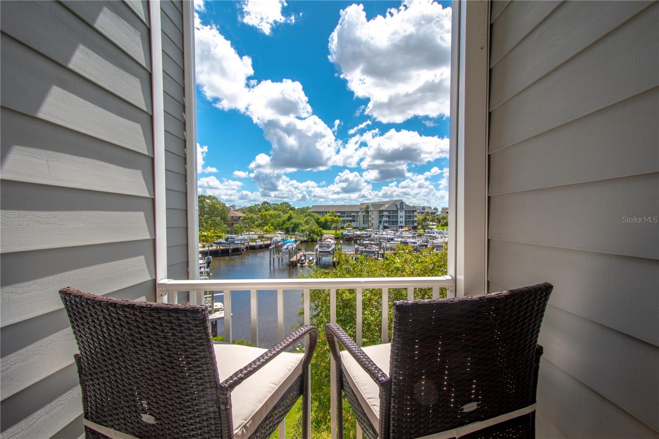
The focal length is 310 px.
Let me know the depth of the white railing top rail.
5.3 ft
